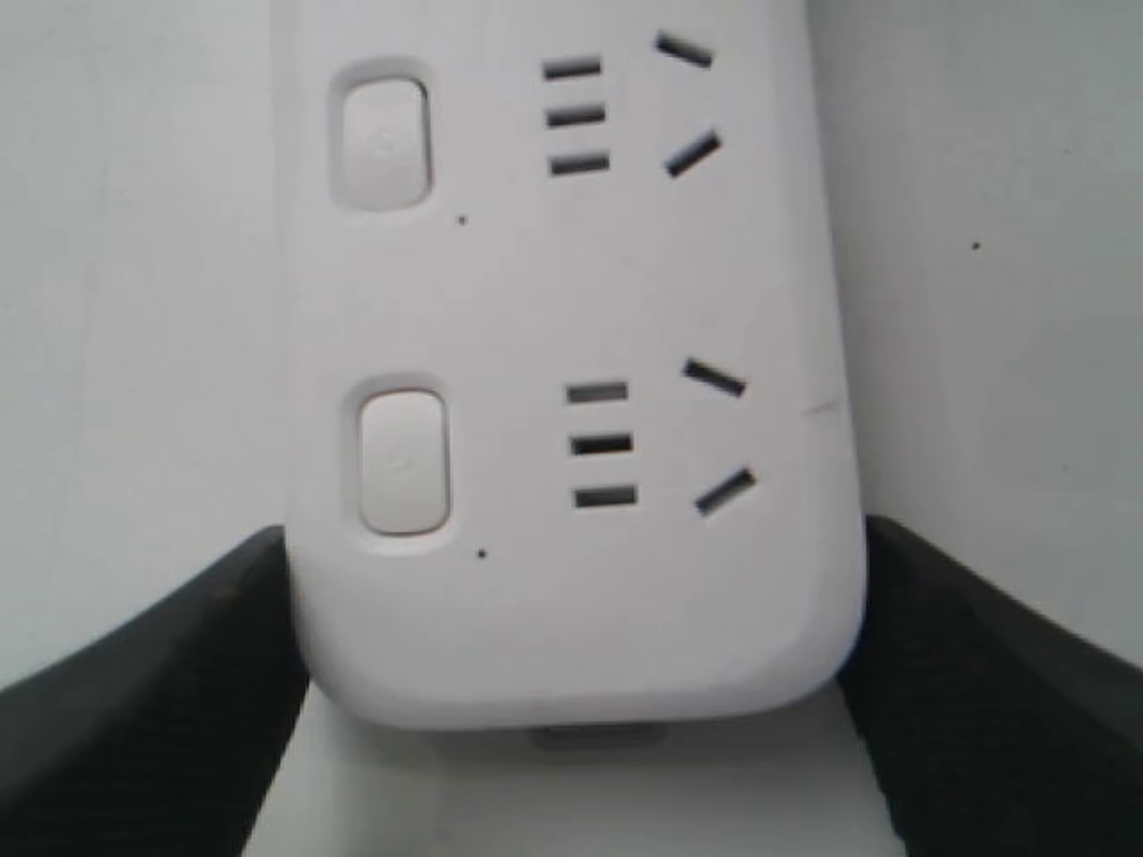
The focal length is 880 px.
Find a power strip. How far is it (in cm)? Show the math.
Location: (572, 304)
Opposite edges: (288, 367), (843, 355)
Apparent size = √((843 − 288)² + (367 − 355)²) = 555 px
Actual size ≈ 6.7 cm
Depth = focal length × actual size ÷ apparent size = 880 × 6.7 ÷ 555 = 10.6 cm
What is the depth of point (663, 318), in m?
0.103
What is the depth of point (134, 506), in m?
0.143
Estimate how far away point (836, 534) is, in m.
0.098
